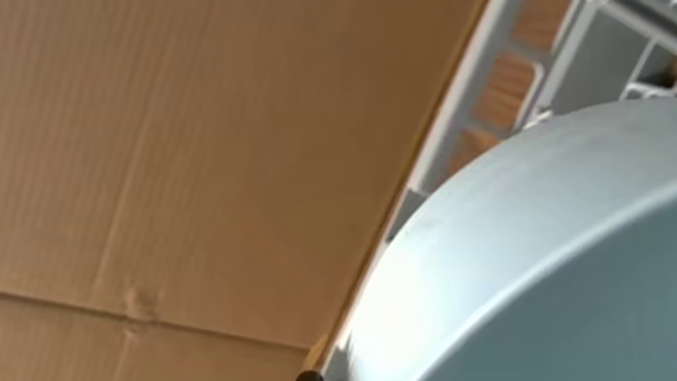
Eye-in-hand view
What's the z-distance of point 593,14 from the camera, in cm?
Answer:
25.9
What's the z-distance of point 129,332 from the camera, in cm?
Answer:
48.1
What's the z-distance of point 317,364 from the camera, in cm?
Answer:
55.2
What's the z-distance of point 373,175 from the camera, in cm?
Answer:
49.1
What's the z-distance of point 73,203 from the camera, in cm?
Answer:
42.8
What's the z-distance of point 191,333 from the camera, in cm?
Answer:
49.9
